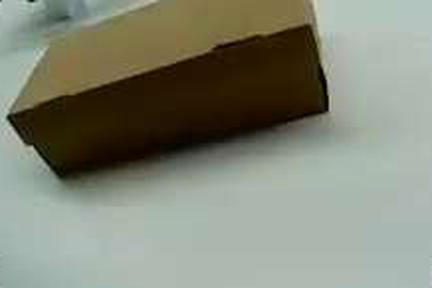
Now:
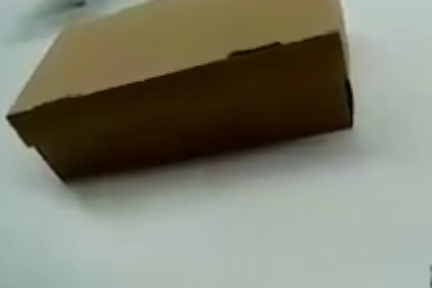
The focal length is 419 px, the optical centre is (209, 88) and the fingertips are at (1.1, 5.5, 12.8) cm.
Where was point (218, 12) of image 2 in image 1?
[200, 13]
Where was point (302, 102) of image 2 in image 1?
[278, 91]
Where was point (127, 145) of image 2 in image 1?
[120, 139]
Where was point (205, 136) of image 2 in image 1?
[191, 127]
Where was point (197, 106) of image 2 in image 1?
[184, 98]
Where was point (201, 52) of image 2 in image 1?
[186, 49]
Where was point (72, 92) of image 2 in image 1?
[68, 90]
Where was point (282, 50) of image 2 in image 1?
[260, 43]
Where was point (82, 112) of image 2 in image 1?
[76, 110]
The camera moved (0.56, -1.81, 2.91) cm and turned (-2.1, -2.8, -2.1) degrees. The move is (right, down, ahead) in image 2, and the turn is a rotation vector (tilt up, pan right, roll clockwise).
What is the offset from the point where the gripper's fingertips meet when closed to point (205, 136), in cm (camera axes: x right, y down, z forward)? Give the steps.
Same point in image 1: (191, 127)
Lens distortion: small
Corrected for the turn = (191, 127) rotated by (2.1, 2.8, 2.1) degrees = (210, 111)
Parallax in y = 111 - 136 = -25 px
Pixels from centre = 111 - 88 = 23 px
Depth = (focal length * move down - pixels from centre * move ahead) / parallax = (419 * (-1.81) - 23 * 2.91) / (-25) = (-758.39 - 66.93) / (-25) = -825.32 / (-25) = 33.0 cm
Right of the camera = (x - centre x) * depth / focal length = (205 - 209) * 33.0 / 419 = -0.3 cm
Down from the camera = (y - centre y) * depth / focal length = (136 - 88) * 33.0 / 419 = 3.8 cm
Offset = (right, down, depth) - fingertips = (-0.3, 3.8, 33.0) - (1.1, 5.5, 12.8) = (-1.4, -1.7, 20.2) cm
Between the fingers? no
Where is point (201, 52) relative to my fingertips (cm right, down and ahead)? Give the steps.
Same point in image 1: (186, 49)
Lens distortion: small
Corrected for the turn = (186, 49) rotated by (2.1, 2.8, 2.1) degrees = (208, 33)
Parallax in y = 33 - 52 = -19 px
Pixels from centre = 33 - 88 = -55 px
Depth = (focal length * move down - pixels from centre * move ahead) / parallax = (419 * (-1.81) - (-55) * 2.91) / (-19) = (-758.39 - (-160.05)) / (-19) = -598.34 / (-19) = 31.5 cm
Right of the camera = (x - centre x) * depth / focal length = (201 - 209) * 31.5 / 419 = -0.6 cm
Down from the camera = (y - centre y) * depth / focal length = (52 - 88) * 31.5 / 419 = -2.7 cm
Offset = (right, down, depth) - fingertips = (-0.6, -2.7, 31.5) - (1.1, 5.5, 12.8) = (-1.7, -8.2, 18.7) cm
Between the fingers? no
